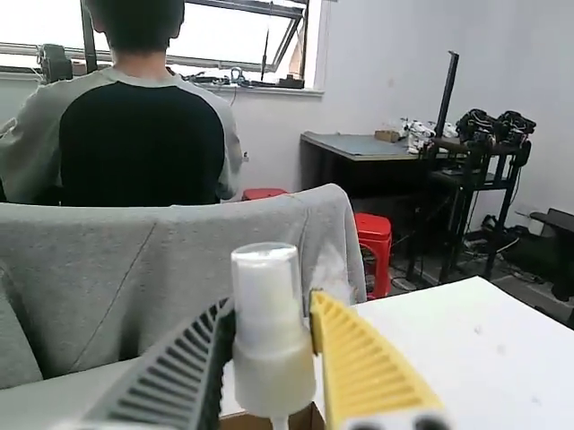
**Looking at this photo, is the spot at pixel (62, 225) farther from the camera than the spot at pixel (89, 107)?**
nope

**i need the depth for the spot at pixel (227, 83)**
2.186 m

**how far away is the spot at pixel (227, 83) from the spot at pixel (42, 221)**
1.888 m

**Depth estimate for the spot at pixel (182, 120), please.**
0.767 m

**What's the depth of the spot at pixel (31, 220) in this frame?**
0.441 m

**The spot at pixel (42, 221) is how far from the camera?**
0.442 m

